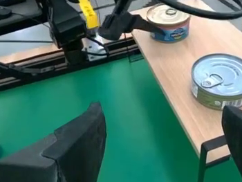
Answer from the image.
1. Lateral offset, tool tip to the blue label seen at column 177, row 35 (millimeters)?
Right: 49 mm
2. If we only count the gripper's forward direction, how far is the blue label seen at column 177, row 35 from the fingertips (millimeters)?
330 mm
